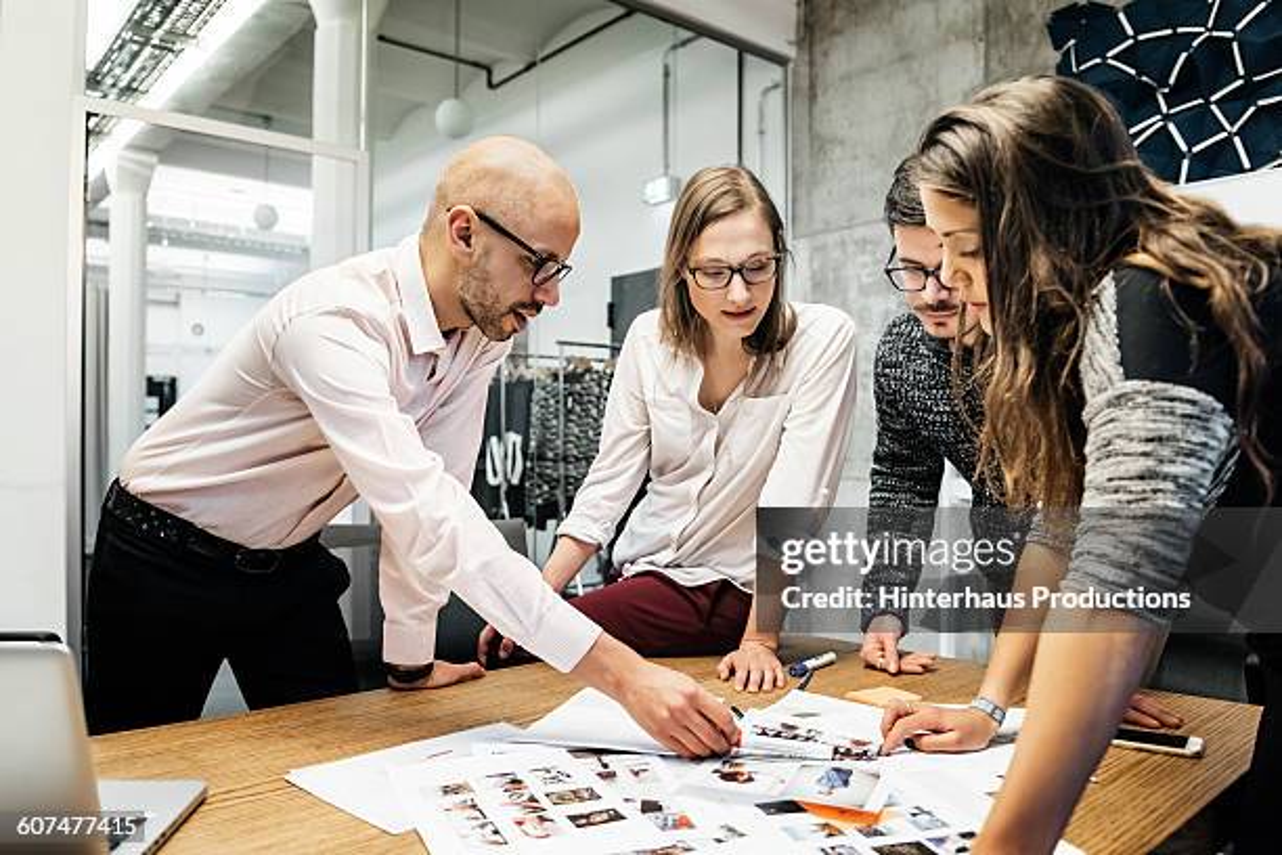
Need depth of the maroon trousers from the camera. Answer in meters. Roughly is fine. Tell me briefly.
=> Looks like 2.3 m.
Please tell me the depth of the spot at pixel (x=1195, y=395) as seen from the camera. Answer in meters. Roughly is fine. Tell me briefly.
=> Somewhere near 1.3 m.
What's the camera's distance to the orange sticky note at (x=880, y=696) (meters)? Roughly is fine. Tell me briefly.
=> 2.0 m from the camera.
Estimate how far from the lens the smartphone is. Answer in meters. Roughly is fine. Tell me briefly.
=> 1.8 m.
Checking: how far is the spot at pixel (x=1102, y=156) from my camera right now (meters)? Roughly is fine. Tell me briefly.
=> Its depth is about 1.4 m.
Which is the closer of the two, the man's eyeglasses at (x=537, y=258) or the spot at pixel (x=1115, y=581)? Tell me briefly.
=> Should be the spot at pixel (x=1115, y=581).
Check whether the distance from the camera to the spot at pixel (x=250, y=562) exceeds 3 m. Yes or no?
=> No
